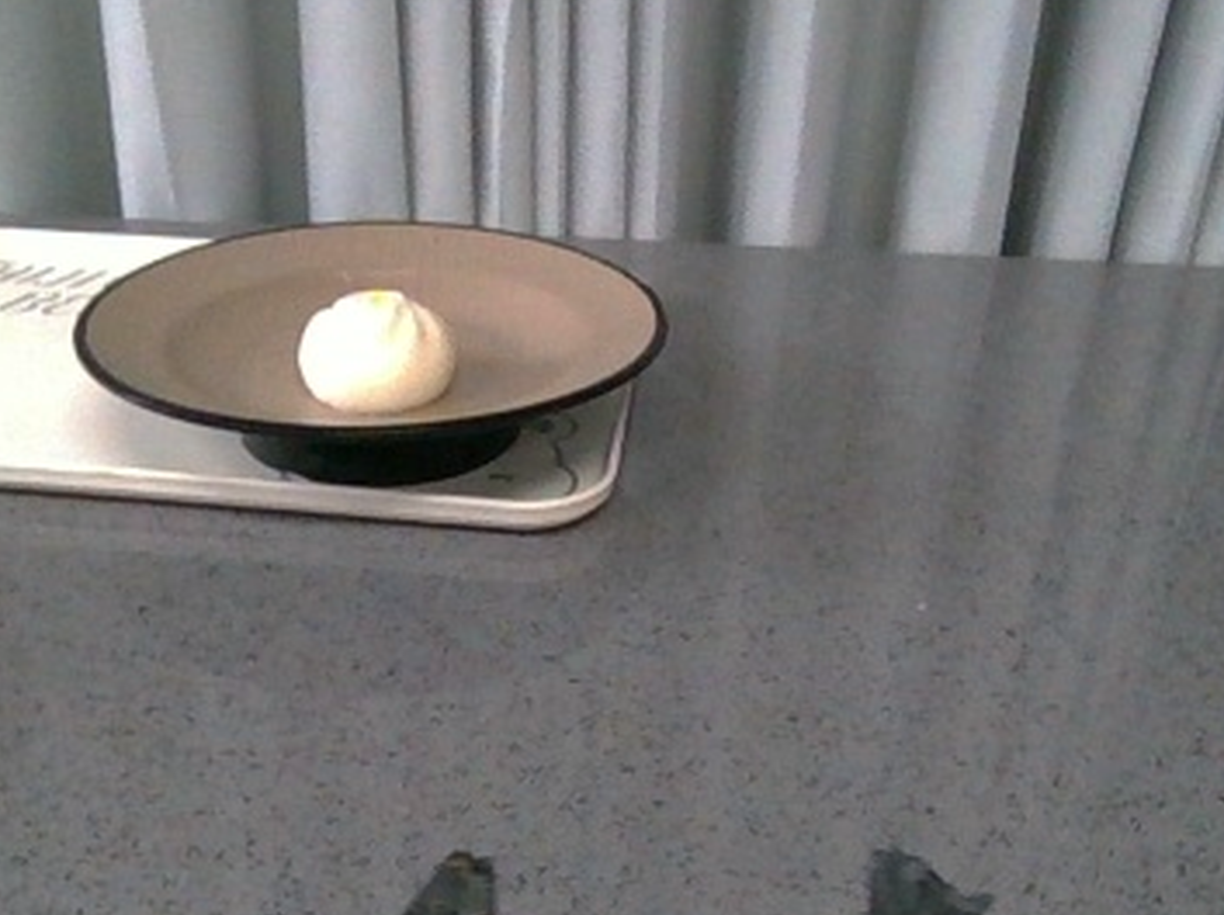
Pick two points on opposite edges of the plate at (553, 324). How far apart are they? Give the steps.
Actual size ≈ 20.9 cm
Edges: (78, 353), (657, 353)
Apparent size = 657 - 78 = 579 px
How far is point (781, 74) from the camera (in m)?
0.742
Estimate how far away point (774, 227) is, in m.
0.789
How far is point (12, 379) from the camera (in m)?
0.595
